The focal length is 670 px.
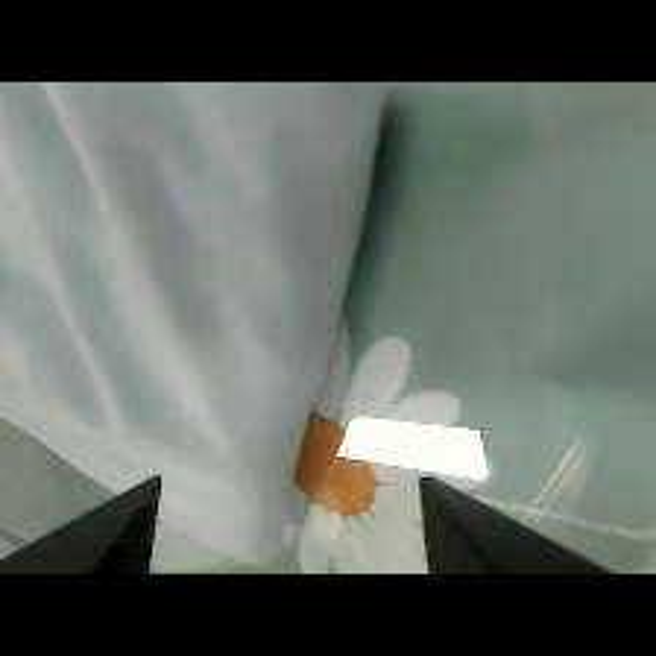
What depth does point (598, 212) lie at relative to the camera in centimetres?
14.0

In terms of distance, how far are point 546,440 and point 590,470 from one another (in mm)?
12

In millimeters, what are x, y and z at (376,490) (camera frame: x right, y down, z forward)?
(31, 42, 226)

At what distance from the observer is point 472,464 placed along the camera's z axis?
193 millimetres

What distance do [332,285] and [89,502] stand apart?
26.6 centimetres

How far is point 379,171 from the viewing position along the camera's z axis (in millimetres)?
169

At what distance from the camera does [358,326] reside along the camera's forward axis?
0.197m

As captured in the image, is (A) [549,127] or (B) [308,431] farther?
(B) [308,431]

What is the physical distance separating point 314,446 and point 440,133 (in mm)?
119

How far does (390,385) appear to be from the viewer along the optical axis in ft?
0.654

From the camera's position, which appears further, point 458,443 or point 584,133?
point 458,443

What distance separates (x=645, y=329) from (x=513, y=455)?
0.052 meters

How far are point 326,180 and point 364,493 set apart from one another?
0.355ft

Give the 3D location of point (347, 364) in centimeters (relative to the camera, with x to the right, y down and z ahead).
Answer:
(1.9, 0.0, 20.8)

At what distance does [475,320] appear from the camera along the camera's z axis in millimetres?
171

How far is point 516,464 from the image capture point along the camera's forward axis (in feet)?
0.600

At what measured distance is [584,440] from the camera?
166 millimetres

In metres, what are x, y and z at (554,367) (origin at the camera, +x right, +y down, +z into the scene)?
(0.065, 0.001, 0.162)

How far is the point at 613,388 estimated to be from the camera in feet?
0.508

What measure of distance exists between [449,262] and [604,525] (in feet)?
0.260
